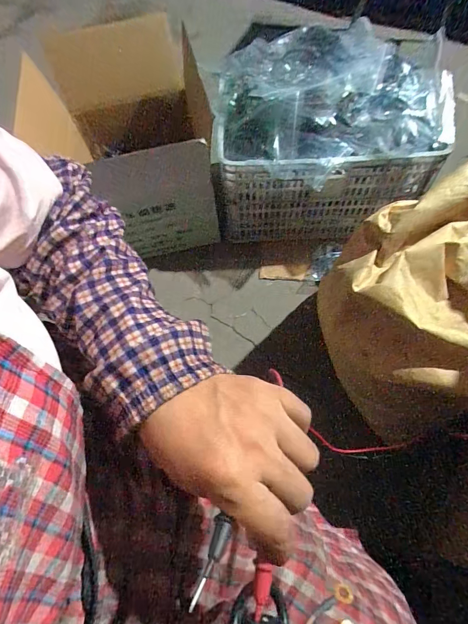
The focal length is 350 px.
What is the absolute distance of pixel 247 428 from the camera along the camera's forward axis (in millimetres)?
204

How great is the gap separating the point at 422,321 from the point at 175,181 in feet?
2.257

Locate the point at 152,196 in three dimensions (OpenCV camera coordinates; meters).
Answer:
(-0.229, -0.322, 0.983)

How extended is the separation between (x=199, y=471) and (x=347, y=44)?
0.954m

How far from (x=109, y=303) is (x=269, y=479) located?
0.159 m

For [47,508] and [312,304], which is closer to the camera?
[47,508]

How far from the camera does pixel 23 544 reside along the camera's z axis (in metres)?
0.173

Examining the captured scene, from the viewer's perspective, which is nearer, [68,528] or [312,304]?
[68,528]

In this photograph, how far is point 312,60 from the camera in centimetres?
78.3

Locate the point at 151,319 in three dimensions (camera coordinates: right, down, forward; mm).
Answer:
(-60, 6, 257)

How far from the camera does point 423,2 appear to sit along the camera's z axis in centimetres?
114.8

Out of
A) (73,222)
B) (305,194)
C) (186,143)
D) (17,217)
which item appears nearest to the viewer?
(17,217)

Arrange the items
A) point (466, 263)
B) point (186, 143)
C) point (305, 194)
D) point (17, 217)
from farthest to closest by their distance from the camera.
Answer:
point (305, 194) > point (186, 143) > point (466, 263) > point (17, 217)

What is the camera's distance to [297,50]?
0.810m

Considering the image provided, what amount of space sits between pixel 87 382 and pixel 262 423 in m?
0.119

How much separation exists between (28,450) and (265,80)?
917 mm

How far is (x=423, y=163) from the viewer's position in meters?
0.856

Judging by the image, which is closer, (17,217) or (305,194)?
(17,217)

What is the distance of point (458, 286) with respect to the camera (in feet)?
2.081

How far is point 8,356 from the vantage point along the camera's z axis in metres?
0.175

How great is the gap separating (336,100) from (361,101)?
0.060m

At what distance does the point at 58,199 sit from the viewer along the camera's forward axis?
0.924 feet

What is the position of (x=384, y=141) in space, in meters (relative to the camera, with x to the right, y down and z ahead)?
(0.361, -0.410, 0.842)
